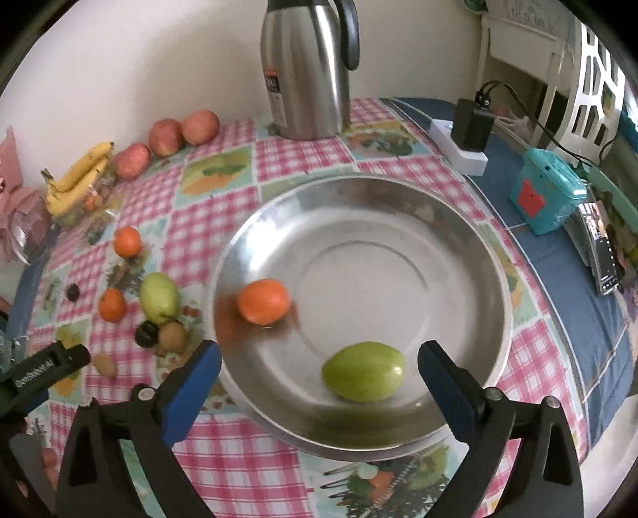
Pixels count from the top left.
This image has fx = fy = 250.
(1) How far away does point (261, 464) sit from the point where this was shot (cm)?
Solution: 13.1
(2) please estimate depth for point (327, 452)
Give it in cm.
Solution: 11.1
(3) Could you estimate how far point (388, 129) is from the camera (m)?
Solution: 0.332
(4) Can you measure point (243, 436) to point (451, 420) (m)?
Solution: 0.144
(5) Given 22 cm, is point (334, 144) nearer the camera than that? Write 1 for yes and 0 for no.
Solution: 0
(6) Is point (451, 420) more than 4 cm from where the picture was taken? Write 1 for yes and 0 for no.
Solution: 1
